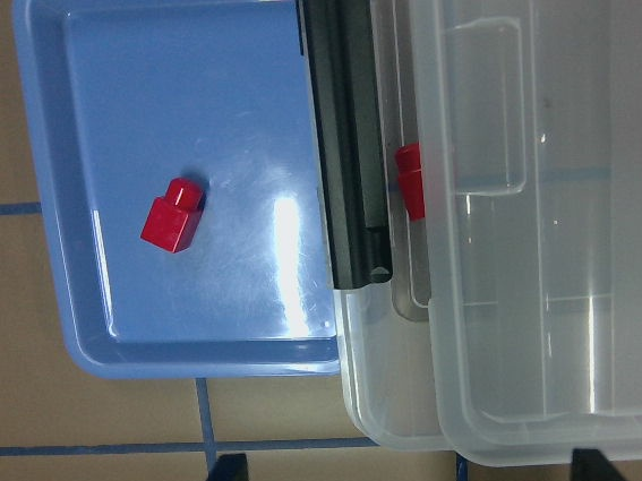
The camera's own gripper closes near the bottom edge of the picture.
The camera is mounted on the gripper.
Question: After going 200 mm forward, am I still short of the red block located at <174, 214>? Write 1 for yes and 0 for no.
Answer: 1

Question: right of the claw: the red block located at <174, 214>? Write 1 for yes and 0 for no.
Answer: 0

